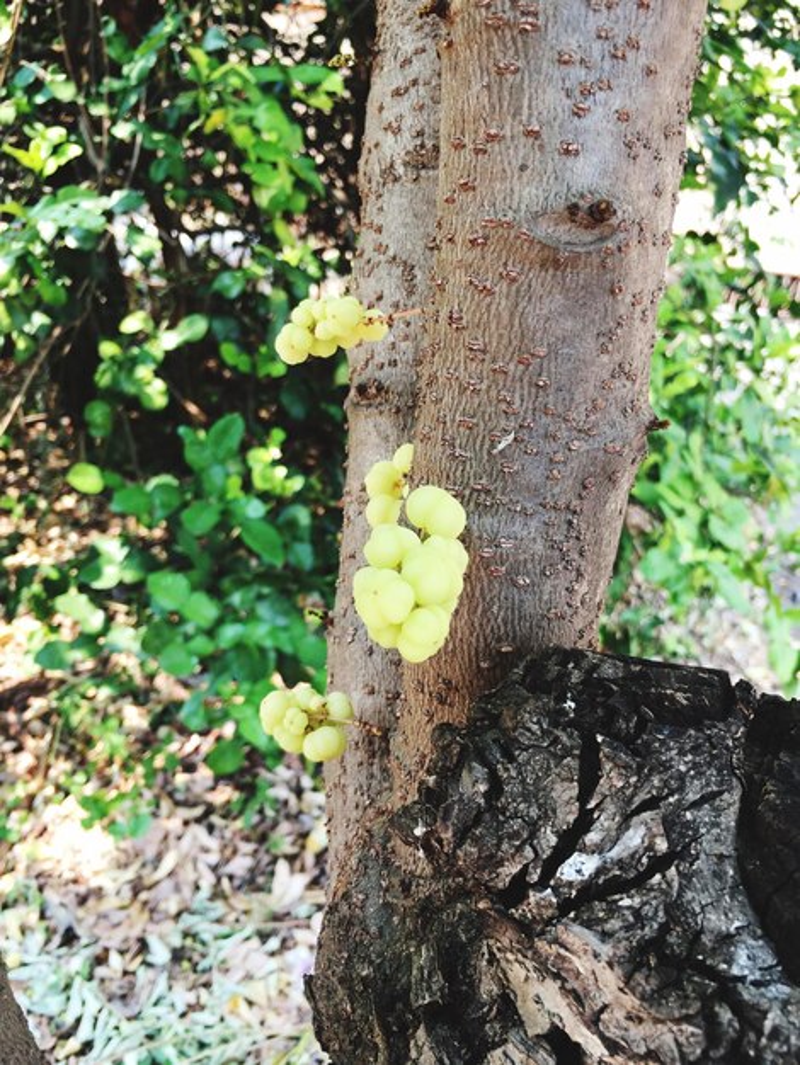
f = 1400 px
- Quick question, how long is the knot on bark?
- 4.2 cm
